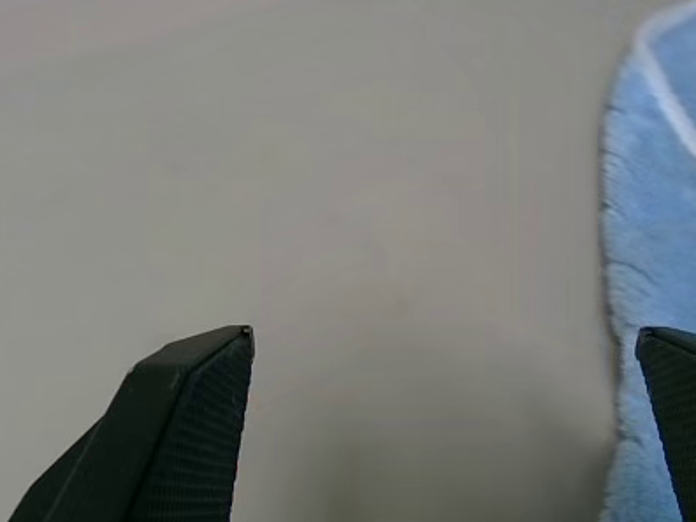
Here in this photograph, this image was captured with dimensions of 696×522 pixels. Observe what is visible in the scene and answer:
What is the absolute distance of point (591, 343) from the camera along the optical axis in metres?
0.178

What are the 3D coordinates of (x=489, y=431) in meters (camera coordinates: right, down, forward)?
(0.033, 0.040, 0.159)

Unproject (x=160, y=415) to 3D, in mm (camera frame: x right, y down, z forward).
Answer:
(-19, 16, 71)

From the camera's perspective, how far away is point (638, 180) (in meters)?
0.217

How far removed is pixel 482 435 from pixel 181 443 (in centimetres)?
10.0

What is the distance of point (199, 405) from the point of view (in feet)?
0.260

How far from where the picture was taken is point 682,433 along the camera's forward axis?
0.289 feet

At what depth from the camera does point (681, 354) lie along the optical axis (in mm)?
89

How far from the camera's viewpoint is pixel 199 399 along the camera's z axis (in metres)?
0.079

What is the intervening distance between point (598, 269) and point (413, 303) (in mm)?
55

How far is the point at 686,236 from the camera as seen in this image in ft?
0.642

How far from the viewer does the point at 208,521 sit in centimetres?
8.1

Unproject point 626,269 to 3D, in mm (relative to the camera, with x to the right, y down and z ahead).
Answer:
(77, 3, 190)

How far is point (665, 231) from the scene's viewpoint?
7.81 inches
